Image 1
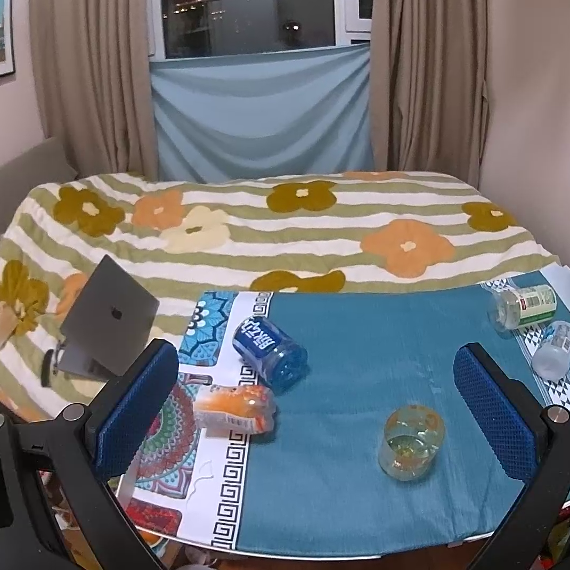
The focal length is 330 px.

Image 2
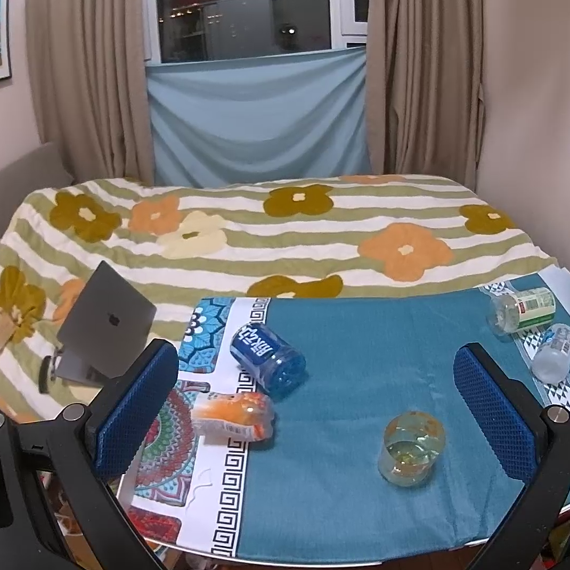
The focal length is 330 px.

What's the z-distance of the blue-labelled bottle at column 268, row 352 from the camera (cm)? That's 37.1 cm.
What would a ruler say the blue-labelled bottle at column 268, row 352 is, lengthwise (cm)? Roughly 10.2 cm.
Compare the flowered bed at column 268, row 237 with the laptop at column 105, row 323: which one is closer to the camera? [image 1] The laptop is the nearer one.
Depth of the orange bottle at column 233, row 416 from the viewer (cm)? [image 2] Looks like 30.4 cm.
